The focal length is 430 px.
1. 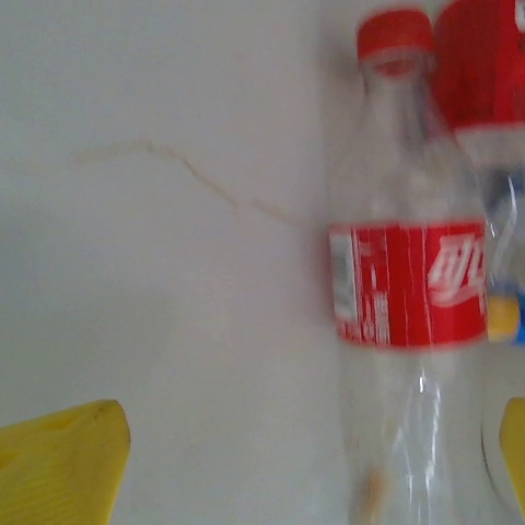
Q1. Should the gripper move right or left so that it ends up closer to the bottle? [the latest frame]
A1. Right

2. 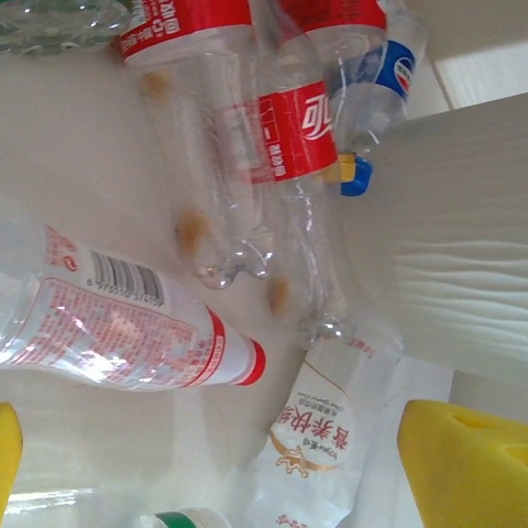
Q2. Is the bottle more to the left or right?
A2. Left

